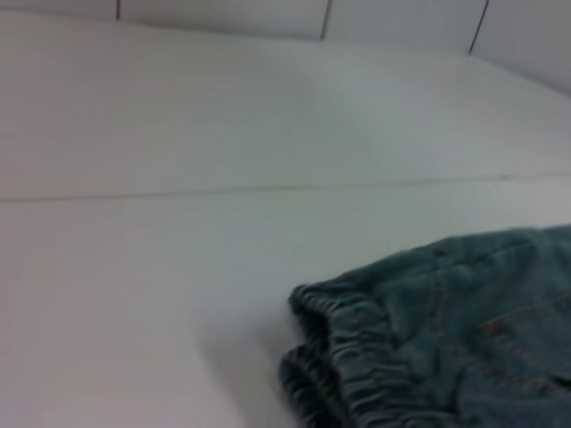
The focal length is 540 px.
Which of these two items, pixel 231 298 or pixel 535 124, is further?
pixel 535 124

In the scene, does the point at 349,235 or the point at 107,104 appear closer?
the point at 349,235

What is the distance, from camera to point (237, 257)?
367mm

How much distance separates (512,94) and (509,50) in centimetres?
32.0

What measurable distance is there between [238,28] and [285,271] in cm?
72.8

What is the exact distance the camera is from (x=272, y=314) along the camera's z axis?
32.6 cm

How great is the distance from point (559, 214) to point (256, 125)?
0.310m

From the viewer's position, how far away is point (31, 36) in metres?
0.730

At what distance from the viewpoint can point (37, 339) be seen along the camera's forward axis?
28.2 centimetres

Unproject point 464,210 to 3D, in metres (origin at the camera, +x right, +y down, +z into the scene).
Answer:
(0.163, -0.005, 0.482)

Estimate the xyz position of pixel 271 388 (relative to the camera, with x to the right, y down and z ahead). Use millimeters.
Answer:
(-4, 88, 280)

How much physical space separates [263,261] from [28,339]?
0.149m

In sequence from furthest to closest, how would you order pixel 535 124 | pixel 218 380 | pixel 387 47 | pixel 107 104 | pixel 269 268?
pixel 387 47, pixel 535 124, pixel 107 104, pixel 269 268, pixel 218 380

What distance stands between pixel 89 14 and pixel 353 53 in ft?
1.453

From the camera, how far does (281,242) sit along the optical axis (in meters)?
0.390

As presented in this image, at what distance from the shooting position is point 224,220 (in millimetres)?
404

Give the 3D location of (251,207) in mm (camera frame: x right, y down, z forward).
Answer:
(-22, -7, 427)

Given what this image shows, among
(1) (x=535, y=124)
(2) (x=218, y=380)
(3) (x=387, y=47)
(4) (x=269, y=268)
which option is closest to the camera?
(2) (x=218, y=380)

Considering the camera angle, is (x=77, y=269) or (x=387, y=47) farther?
(x=387, y=47)

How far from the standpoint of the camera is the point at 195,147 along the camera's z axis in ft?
1.665

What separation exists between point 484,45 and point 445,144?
2.269 ft

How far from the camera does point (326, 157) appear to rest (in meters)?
0.536

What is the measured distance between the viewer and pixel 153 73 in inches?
26.73
